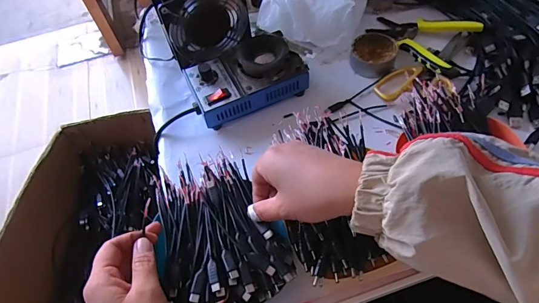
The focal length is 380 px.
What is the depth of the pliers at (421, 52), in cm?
54.8
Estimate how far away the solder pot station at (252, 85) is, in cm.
51.2
